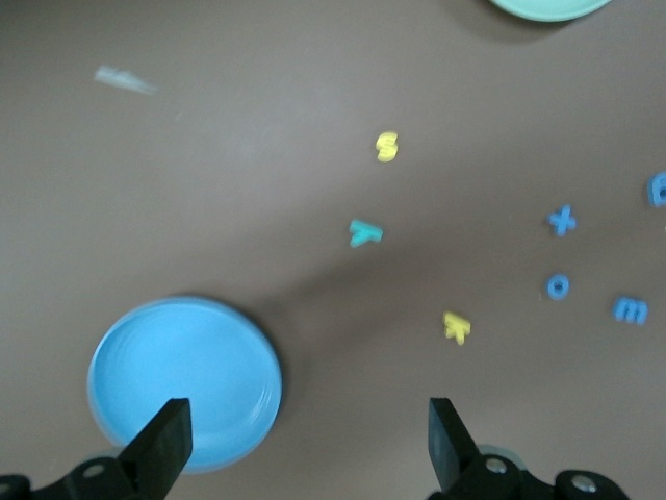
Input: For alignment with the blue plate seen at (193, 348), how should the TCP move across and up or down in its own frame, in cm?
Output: Left 14.5 cm; down 6.2 cm.
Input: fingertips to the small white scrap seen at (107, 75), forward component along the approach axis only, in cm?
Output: ~23.5 cm.
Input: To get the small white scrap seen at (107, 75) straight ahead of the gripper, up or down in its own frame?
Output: Up.
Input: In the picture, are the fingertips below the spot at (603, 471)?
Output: No.
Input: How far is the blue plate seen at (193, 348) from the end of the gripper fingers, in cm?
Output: ~30.8 cm.
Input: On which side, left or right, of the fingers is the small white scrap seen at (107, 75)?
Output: Left.
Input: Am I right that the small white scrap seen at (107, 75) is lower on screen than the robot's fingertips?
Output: No.
